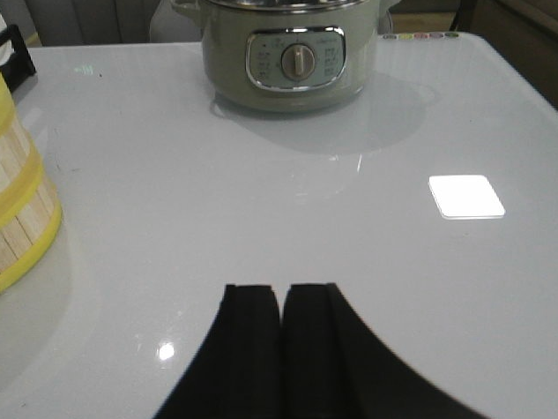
**Question:** Need to know the nearer one: the surface at (471, 217) or the surface at (145, 131).
**Answer:** the surface at (471, 217)

**Question:** Estimate how far from the lens the surface at (452, 320) is.
**Answer:** ~346 millimeters

**Question:** Depth reading at the surface at (279, 257)?
**Answer:** ~402 millimeters

**Question:** Depth check: which is nearer the camera, the surface at (184, 68) or the surface at (390, 190)?
**Answer:** the surface at (390, 190)

**Question:** How far does the camera sit from the surface at (501, 198)?
**Answer:** ~458 millimeters

**Question:** Can you measure the surface at (390, 190) to the surface at (471, 217)?
**Answer:** ~84 millimeters

**Question:** How far is the surface at (145, 131) from the surface at (184, 68)?
**Answer:** ~207 millimeters

**Question:** Find the real distance, not the image one, between the surface at (452, 320) and the surface at (279, 257).
**Answer:** ~153 millimeters

